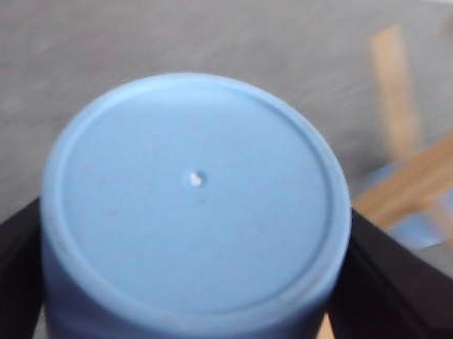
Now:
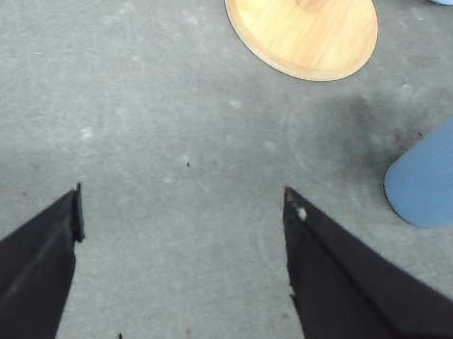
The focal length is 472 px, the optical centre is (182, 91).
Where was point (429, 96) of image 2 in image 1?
out of view
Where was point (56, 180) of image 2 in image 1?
out of view
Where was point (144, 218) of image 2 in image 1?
out of view
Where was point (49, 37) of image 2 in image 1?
out of view
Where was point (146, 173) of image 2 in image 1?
out of view
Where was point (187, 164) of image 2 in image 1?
out of view
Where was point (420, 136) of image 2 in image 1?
out of view
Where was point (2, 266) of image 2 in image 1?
on the gripper
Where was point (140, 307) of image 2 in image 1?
out of view
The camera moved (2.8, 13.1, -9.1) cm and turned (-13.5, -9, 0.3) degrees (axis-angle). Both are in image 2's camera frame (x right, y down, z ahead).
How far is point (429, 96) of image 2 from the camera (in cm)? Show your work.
In image 1: out of view, so can't triangulate
Depth by eye ≈ 44.7 cm
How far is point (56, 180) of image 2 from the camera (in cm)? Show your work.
In image 1: out of view, so can't triangulate
Depth by eye ≈ 33.2 cm
